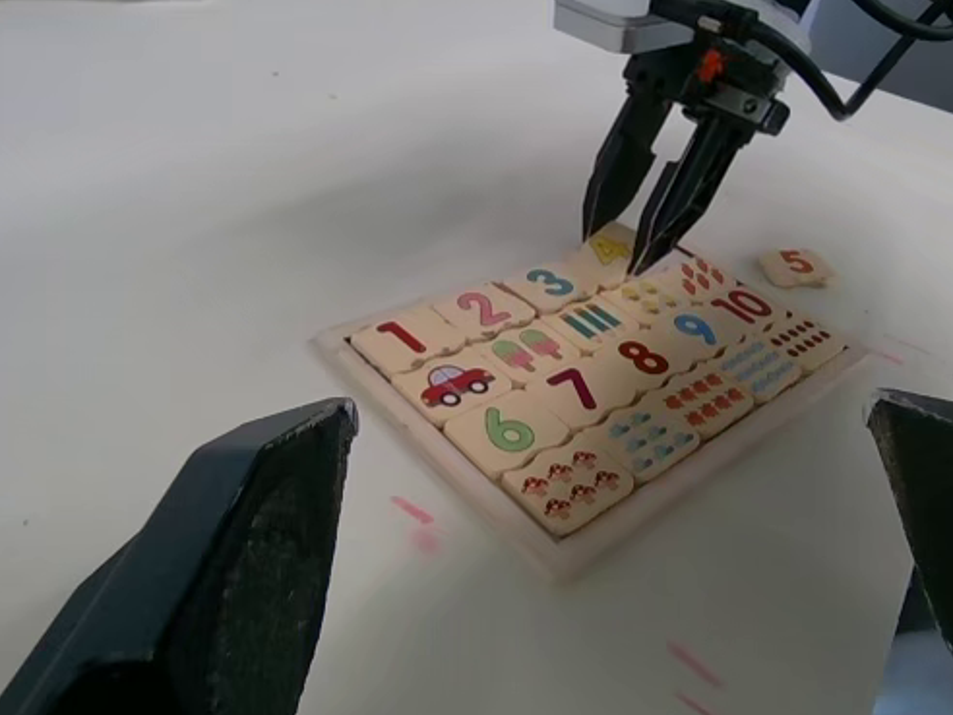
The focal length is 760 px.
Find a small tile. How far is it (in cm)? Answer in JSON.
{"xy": [570, 485], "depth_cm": 23.5}
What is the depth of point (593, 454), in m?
0.248
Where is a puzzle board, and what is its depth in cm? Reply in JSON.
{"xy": [574, 394], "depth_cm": 27.0}
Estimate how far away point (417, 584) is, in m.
0.200
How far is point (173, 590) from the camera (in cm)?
5.8
